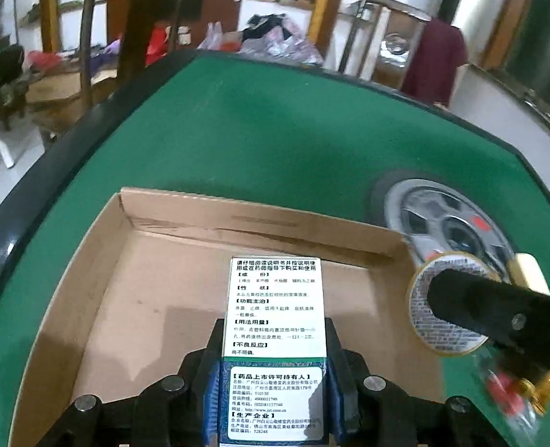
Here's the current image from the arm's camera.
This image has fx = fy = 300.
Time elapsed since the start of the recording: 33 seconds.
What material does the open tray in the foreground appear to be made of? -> Brown cardboard
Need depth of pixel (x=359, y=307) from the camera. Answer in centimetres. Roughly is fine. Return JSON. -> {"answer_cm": 19}
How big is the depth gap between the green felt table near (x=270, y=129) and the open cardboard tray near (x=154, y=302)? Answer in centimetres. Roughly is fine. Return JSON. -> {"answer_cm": 17}
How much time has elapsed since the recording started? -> 33 seconds have elapsed since the recording started.
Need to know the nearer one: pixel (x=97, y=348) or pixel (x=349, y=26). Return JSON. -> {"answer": "pixel (x=97, y=348)"}
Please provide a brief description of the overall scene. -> A black gripper is positioned over an open cardboard tray on a green tabletop with a dark edge, with a box bearing printed Chinese text between its fingers. Several other objects lie on the table to the right, including a round one with a pale, mesh-like face. Chairs and assorted belongings are visible in the background.
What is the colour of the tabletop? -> The tabletop is green.
